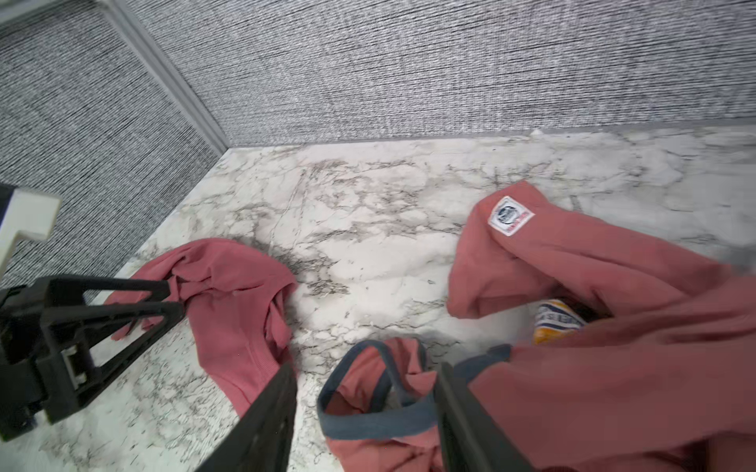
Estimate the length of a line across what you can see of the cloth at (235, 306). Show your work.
True span ≈ 15.6 cm
Edge pixels: (195, 338), (286, 268)
Span in the image = √((286 − 195)² + (338 − 268)²) = 115 px
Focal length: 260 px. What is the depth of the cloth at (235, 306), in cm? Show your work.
Distance = focal length × true span ÷ span in the image = 260 × 15.6 ÷ 115 = 35.3 cm
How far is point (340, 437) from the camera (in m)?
0.221
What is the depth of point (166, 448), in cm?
31.6
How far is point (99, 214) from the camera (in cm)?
57.6
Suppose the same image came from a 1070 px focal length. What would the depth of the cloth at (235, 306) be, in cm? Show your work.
Distance = focal length × true span ÷ span in the image = 1070 × 15.6 ÷ 115 = 145.1 cm
